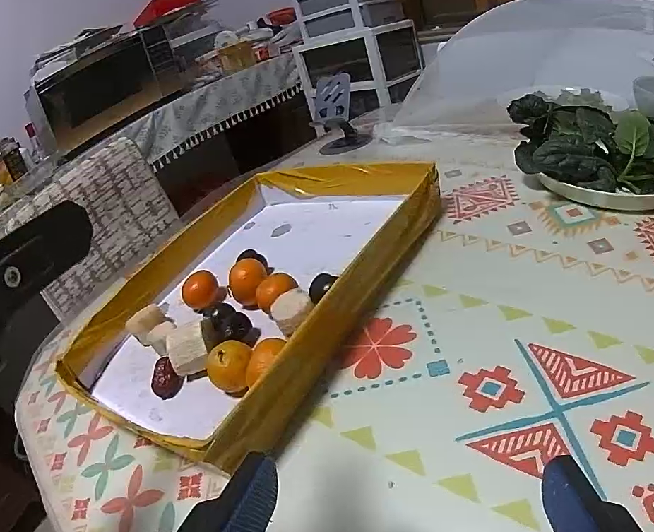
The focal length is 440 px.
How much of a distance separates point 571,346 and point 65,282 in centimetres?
103.9

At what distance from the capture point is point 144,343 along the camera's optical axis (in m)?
0.355

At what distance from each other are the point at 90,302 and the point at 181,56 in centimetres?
142.2

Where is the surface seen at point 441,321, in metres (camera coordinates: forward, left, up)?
(0.274, -0.074, -0.035)

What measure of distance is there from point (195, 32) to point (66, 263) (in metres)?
1.878

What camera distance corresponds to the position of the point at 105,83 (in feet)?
3.985

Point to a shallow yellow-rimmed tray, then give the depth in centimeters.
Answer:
[415,209], 34.8 centimeters

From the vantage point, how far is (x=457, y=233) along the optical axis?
1.169 ft

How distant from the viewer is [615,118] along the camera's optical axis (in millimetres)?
335

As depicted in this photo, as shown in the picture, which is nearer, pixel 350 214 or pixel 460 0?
pixel 350 214

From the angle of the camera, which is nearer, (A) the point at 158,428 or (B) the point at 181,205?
(A) the point at 158,428

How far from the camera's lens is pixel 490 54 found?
52.6 cm

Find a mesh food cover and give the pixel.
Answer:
[627, 54]

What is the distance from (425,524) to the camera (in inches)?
6.49

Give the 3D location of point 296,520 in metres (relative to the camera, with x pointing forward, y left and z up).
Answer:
(0.188, 0.020, -0.123)

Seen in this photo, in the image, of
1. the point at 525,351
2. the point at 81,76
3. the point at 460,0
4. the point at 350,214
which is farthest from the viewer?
the point at 460,0

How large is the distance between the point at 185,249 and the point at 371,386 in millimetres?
279

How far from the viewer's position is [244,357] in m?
0.263

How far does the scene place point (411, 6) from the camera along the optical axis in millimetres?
1544
